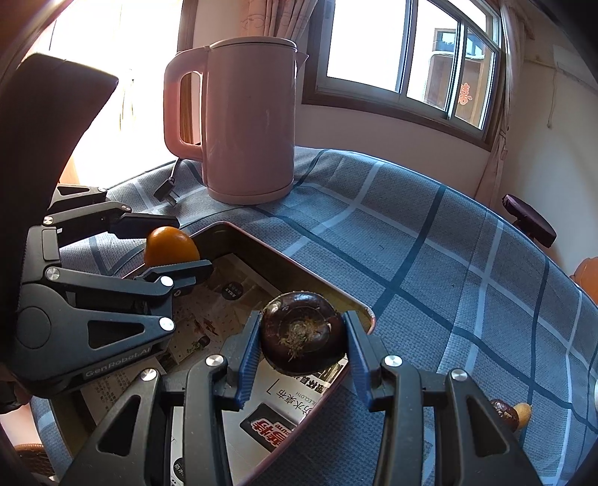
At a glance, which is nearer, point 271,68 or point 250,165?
point 271,68

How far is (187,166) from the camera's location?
341 millimetres

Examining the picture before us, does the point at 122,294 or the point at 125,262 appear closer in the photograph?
the point at 122,294

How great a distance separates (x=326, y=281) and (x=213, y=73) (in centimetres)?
27.3

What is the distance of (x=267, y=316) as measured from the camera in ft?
0.342

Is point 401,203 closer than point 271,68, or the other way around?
point 271,68

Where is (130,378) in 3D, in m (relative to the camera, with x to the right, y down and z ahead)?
(-0.124, 0.088, 0.114)

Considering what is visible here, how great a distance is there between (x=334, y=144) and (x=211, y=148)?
93.2 cm

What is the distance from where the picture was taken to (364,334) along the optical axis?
0.305 feet

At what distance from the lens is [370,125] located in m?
1.022

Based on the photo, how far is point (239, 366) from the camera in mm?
73

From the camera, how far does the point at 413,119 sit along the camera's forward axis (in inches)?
41.52

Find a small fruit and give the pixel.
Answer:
[510,413]

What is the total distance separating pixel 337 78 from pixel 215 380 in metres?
1.228

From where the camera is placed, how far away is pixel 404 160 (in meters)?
1.237

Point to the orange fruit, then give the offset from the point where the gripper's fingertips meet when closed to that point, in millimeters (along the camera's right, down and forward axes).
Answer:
[170, 245], offset (-82, -44, -3)

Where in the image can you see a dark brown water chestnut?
(302, 338)

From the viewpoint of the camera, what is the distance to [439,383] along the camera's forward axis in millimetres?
63

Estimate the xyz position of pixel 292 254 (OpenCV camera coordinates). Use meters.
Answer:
(-0.009, -0.003, 0.232)

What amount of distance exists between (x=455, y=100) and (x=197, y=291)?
188.4cm
